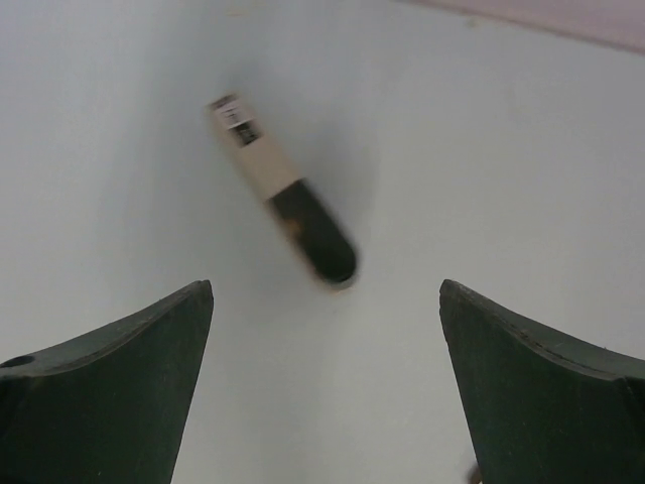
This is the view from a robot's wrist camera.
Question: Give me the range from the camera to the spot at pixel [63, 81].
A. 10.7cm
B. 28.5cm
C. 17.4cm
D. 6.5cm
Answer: B.

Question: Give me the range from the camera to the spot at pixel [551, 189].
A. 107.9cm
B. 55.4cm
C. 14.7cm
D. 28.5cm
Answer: D.

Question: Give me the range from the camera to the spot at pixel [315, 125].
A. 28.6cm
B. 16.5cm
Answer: A.

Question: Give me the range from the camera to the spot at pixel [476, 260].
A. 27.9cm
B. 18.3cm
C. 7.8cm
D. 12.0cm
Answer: A.

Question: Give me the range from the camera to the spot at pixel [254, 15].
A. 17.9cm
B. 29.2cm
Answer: B.

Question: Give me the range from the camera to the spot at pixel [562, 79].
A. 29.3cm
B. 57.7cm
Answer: A.

